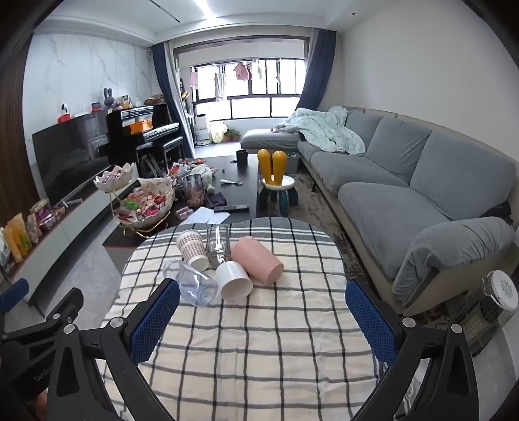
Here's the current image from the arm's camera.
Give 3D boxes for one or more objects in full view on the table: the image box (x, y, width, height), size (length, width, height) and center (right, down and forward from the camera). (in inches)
- white cup: [216, 261, 37, 40], [2.6, 2.3, 2.4], [-2.1, 5.7, 15.3] in

